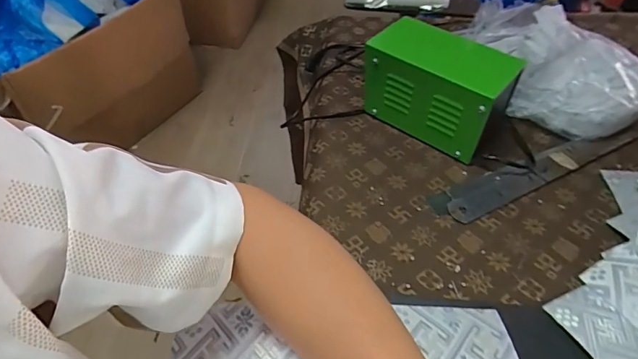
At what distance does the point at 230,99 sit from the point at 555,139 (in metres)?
1.51

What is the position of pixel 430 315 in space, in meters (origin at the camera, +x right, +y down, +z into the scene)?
(0.092, 0.112, 0.352)

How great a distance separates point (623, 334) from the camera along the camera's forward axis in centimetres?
35.5

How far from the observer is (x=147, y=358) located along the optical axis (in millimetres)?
1085

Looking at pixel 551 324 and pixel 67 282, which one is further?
pixel 551 324

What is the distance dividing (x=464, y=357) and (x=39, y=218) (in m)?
0.30

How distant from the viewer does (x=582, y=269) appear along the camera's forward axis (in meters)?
0.41

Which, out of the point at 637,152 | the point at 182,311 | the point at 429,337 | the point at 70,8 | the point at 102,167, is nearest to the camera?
the point at 102,167

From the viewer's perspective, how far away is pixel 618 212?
45.4cm

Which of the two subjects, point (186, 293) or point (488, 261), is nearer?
point (186, 293)

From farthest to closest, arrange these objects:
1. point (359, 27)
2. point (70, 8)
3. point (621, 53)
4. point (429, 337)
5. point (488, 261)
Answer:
point (70, 8) → point (359, 27) → point (621, 53) → point (488, 261) → point (429, 337)

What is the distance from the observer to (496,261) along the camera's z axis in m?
0.42

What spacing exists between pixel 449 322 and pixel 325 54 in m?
0.46

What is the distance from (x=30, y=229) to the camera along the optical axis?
21.0 cm

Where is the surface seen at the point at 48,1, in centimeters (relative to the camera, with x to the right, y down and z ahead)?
(-86.6, -57.1, 135.5)

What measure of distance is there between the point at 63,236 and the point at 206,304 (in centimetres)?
10.5

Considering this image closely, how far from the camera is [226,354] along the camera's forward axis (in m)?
0.34

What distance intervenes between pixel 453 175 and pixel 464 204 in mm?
48

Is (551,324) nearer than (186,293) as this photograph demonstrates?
No

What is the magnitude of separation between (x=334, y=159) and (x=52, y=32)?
1.26 m

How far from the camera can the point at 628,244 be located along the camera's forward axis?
1.310 feet

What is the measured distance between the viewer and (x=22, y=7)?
129.9 cm

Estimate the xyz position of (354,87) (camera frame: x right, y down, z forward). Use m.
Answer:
(0.051, -0.132, 0.606)
